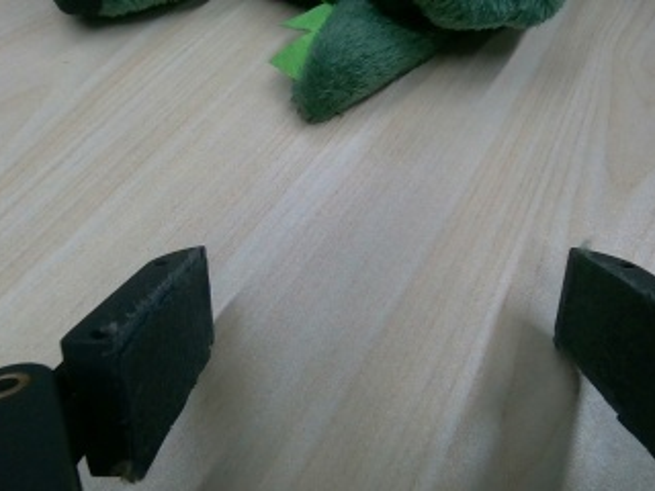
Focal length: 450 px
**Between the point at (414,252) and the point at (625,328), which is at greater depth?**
The point at (414,252)

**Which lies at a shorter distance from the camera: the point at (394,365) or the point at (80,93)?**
The point at (394,365)

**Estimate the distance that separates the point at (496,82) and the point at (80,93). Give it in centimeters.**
13.3 cm

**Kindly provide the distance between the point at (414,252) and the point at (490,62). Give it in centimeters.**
7.7 cm

